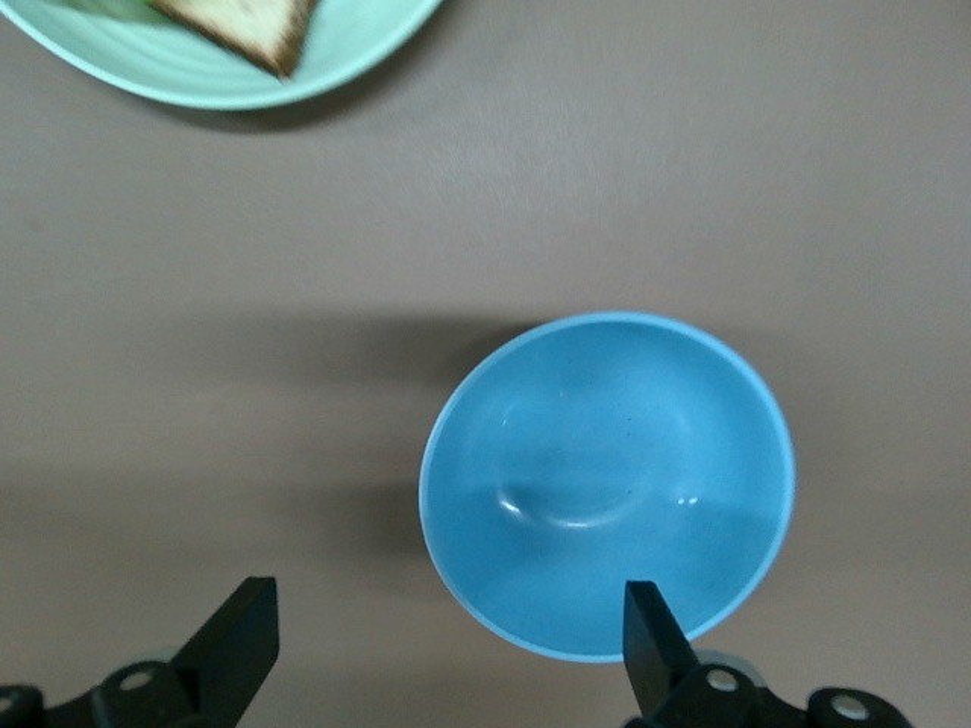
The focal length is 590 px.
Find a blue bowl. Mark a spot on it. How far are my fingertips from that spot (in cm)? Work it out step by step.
Where the fingertips would meet: pixel (453, 592), depth: about 16.4 cm
Blue bowl: pixel (612, 451), depth: about 25.3 cm
Ahead = object depth - fingertip depth = 25.3 - 16.4 = 8.9 cm
Right of the fingertips: about 6.3 cm
Down from the fingertips: about -2.8 cm
Total distance = sqrt(ahead^2 + right^2 + down^2) = sqrt(8.9^2 + 6.3^2 + (-2.8)^2) = 11.3 cm
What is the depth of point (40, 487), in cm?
26.3
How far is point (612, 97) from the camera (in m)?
0.23
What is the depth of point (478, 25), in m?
0.23
